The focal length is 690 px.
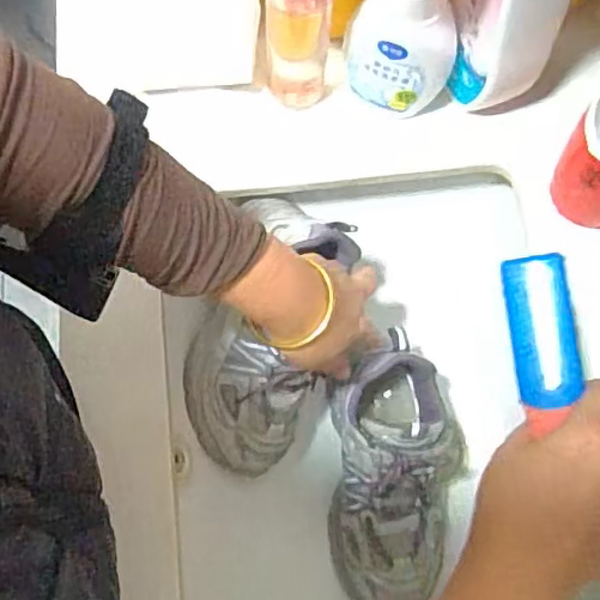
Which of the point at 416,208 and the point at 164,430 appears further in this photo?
the point at 416,208

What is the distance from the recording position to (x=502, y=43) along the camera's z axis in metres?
0.498

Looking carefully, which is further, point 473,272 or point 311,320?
point 473,272

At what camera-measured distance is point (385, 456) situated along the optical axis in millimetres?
525

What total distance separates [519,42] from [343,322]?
0.778 ft

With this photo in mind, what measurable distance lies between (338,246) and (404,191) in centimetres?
10.8

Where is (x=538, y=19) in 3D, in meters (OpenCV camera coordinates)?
(0.163, -0.192, 0.480)

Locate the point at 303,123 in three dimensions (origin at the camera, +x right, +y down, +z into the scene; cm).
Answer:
(0.3, -14.9, 58.5)

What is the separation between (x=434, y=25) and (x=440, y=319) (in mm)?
275

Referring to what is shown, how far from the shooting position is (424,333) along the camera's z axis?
2.189ft

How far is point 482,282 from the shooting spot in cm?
64.5

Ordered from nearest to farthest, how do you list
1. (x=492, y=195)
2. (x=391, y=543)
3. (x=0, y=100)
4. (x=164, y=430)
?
(x=0, y=100) → (x=164, y=430) → (x=391, y=543) → (x=492, y=195)

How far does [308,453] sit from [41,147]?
392 millimetres

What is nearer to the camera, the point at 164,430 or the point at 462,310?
the point at 164,430

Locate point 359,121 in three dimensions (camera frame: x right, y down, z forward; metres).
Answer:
(0.050, -0.150, 0.584)

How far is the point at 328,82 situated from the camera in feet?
1.960

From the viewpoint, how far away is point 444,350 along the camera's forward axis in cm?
66.7

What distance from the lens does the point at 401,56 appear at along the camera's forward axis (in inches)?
20.20

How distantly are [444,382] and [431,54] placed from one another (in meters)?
0.308

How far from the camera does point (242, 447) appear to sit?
534 mm

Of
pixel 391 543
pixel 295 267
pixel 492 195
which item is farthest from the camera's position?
pixel 492 195

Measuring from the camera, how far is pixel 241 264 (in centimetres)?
38.4

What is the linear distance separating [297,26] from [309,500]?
39.3 cm
